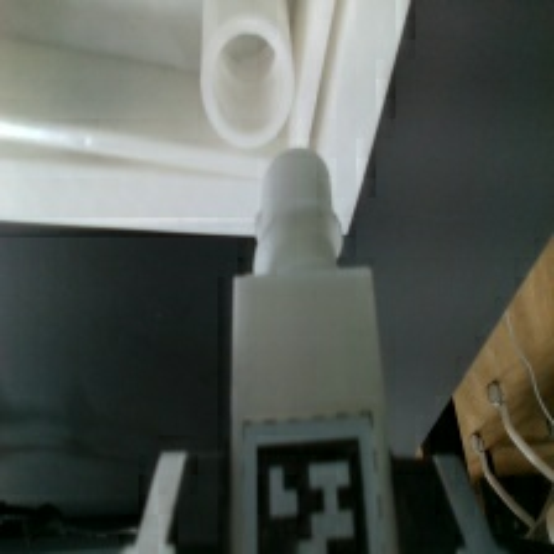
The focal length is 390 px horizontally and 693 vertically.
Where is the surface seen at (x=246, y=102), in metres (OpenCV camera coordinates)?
(-0.013, -0.036, 0.148)

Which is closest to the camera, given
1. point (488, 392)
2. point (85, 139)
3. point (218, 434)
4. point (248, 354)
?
point (248, 354)

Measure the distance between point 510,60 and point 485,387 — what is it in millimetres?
2126

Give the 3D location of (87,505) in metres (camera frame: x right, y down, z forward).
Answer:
(-0.186, 0.126, 0.377)

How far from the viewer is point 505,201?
22.4 cm

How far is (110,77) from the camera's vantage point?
0.153m

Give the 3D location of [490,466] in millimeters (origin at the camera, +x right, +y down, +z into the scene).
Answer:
(1274, 661, 2380)

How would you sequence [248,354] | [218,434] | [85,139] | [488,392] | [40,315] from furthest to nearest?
[488,392]
[218,434]
[40,315]
[85,139]
[248,354]

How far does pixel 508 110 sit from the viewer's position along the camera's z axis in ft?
0.629

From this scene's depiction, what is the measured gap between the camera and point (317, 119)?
15.2 cm

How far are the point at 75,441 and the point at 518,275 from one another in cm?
33.4

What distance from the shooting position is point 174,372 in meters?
0.279

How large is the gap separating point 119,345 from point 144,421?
6.6 centimetres

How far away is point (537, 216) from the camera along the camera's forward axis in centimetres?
23.3

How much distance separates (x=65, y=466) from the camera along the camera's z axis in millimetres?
333

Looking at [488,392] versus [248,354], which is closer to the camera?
[248,354]

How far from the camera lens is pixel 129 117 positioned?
147 millimetres

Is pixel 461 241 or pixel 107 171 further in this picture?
pixel 461 241

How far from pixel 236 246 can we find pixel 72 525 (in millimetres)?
282

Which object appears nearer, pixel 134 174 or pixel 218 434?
pixel 134 174

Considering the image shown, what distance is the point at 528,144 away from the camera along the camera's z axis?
20.4 centimetres

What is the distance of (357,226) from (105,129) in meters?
0.134

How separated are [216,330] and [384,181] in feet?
0.397
